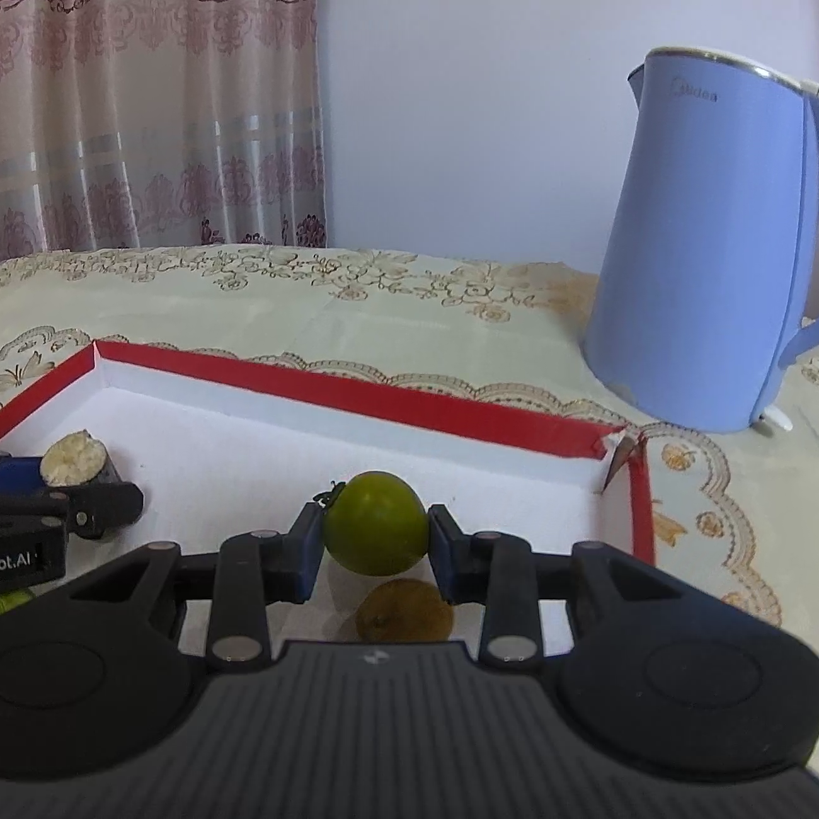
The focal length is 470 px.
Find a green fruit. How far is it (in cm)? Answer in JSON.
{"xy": [377, 533], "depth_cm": 12.6}
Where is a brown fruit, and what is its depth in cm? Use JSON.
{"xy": [405, 612], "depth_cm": 13.2}
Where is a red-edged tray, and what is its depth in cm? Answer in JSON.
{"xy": [364, 394], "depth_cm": 22.0}
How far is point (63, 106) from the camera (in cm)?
66.2
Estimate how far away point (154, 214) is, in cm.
88.2
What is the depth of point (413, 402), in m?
0.213
